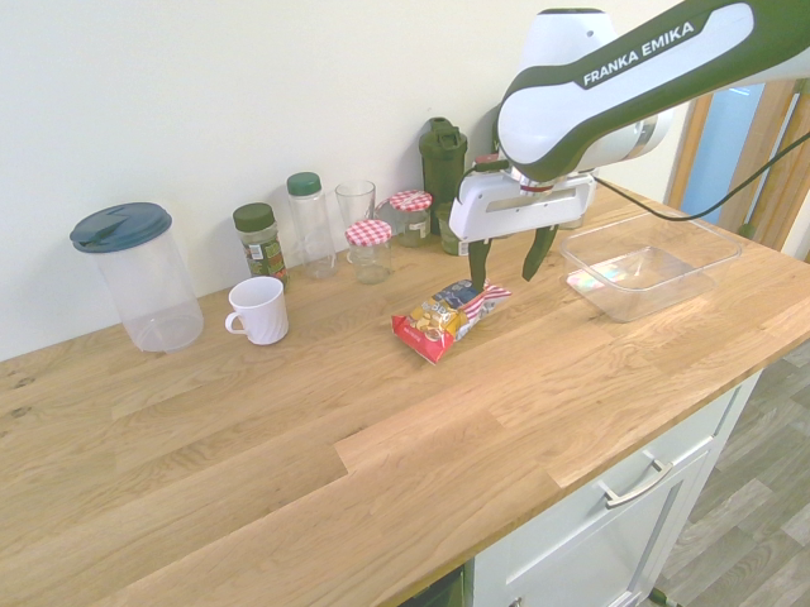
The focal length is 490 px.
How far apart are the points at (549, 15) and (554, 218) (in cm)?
24.6
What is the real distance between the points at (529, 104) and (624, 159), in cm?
12.9
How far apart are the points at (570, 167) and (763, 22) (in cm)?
16.7
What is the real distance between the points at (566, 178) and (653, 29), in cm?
25.6
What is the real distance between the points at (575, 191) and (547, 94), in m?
0.26
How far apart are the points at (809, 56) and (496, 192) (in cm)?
31.9
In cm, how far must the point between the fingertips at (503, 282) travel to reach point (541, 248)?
7.3
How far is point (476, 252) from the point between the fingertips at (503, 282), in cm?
8.8
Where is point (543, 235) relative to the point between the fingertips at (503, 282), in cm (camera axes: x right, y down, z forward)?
4.7, -6.3, -4.3
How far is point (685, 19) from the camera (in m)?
0.32
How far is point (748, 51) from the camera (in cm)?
30.3
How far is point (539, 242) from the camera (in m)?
0.69
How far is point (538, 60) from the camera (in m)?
0.51
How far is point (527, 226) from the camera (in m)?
0.64
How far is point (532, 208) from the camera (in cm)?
62.7
